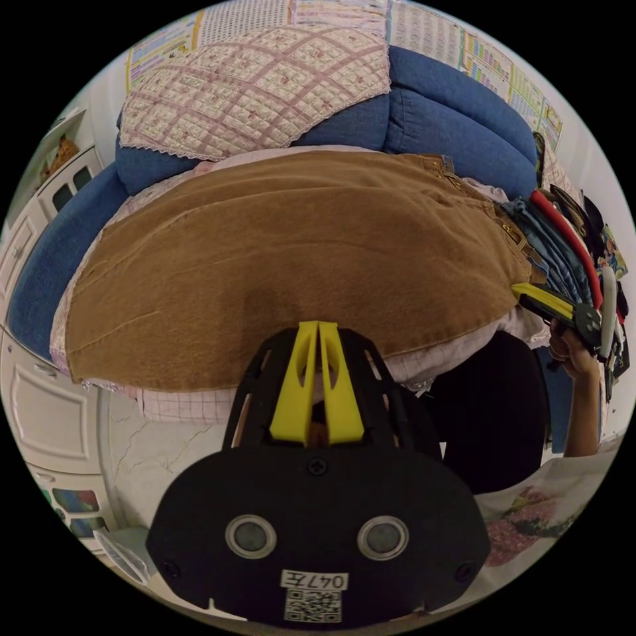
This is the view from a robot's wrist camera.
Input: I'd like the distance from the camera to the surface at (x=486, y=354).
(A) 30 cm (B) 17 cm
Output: A
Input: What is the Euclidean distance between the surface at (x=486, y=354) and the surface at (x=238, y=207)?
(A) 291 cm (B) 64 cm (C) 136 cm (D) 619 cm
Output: B
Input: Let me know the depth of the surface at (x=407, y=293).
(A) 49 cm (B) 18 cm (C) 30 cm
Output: C
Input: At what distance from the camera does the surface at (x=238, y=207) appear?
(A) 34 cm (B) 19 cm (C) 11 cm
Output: A
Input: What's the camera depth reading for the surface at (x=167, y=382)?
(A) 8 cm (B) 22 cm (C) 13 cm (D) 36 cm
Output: B
